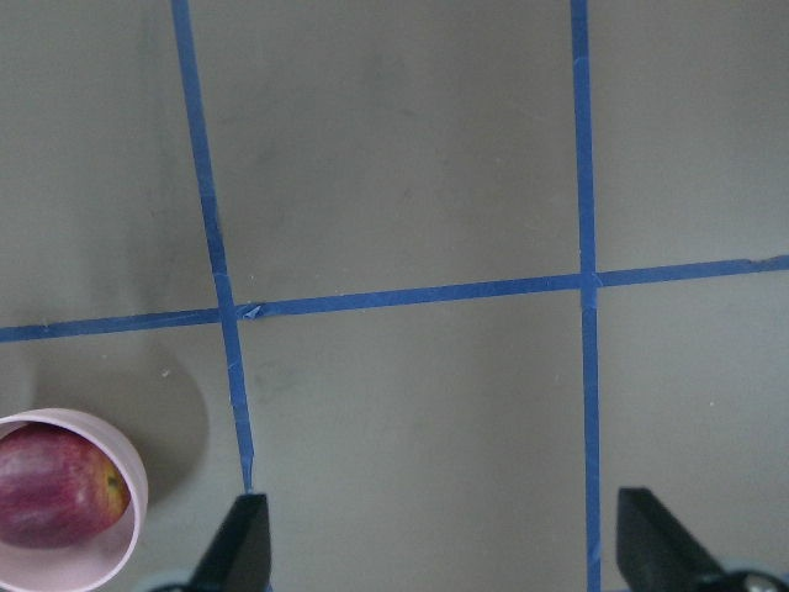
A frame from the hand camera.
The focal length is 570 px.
**Question:** The apple is to the right of the end effector, true? (yes/no)
**Answer:** no

**Question:** Move the jaws to point at the small deep pink bowl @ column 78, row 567: how far each way, in m? No need to be exact.
**Answer:** Go 0.21 m left and 0.13 m down.

**Question:** Robot self-check: advance 0.08 m in gripper direction; still short of the small deep pink bowl? (yes/no)
**Answer:** yes

**Question:** Approach-axis distance from fingertips to the apple, please. Give it in m. No need to be exact.
**Answer:** Estimated 0.16 m.

